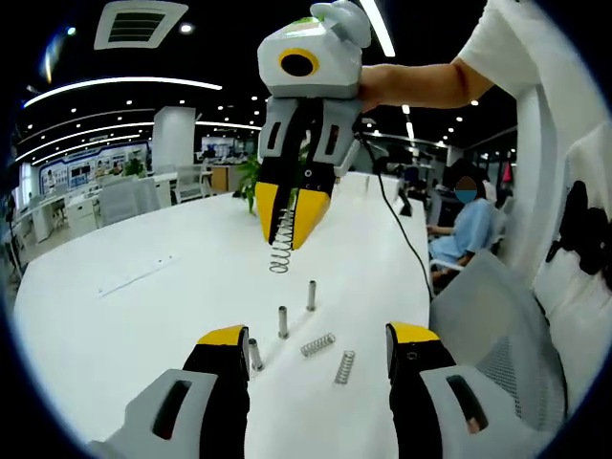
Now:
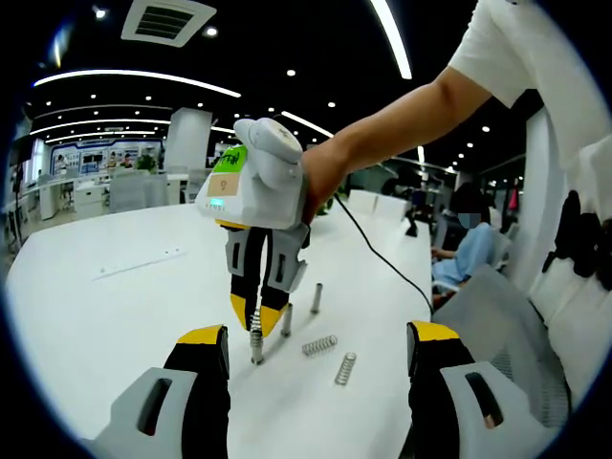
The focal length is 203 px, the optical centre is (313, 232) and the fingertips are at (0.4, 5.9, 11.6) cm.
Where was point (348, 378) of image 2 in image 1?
[348, 376]
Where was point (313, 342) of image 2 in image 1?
[311, 343]
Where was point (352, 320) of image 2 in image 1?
[350, 315]
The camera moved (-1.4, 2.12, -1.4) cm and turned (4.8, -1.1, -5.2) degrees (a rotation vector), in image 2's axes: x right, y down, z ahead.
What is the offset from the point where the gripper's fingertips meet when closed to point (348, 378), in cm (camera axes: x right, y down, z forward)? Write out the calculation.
Match in image 1: (348, 376)
Lens distortion: too large to triangulate
Estimated depth: about 21.4 cm
Right of the camera: about 4.6 cm
Down from the camera: about 19.3 cm
From the fingertips = (right, down, depth) - fingertips = (4.6, 19.3, 21.4) - (0.4, 5.9, 11.6) = (4.2, 13.4, 9.8) cm
Between the fingers? no
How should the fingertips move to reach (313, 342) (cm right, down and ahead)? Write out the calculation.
Match in image 1: (311, 343)
Lens distortion: large, but it has little effect on this depth
Corrected for the turn = (311, 343) rotated by (-4.8, 1.1, 5.2) degrees = (304, 366)
Disparity in y = 366 - 342 = 24 px
Pixels from centre = 366 - 232 = 134 px
Depth = (focal length * move down - pixels from centre * move ahead) / disparity = (203 * 2.12 - 134 * (-1.4)) / 24 = (430.36 - (-187.6)) / 24 = 617.96 / 24 = 25.7 cm
Right of the camera: about -0.1 cm
Down from the camera: about 15.7 cm
From the fingertips = (right, down, depth) - fingertips = (-0.1, 15.7, 25.7) - (0.4, 5.9, 11.6) = (-0.5, 9.8, 14.1) cm
Between the fingers? no
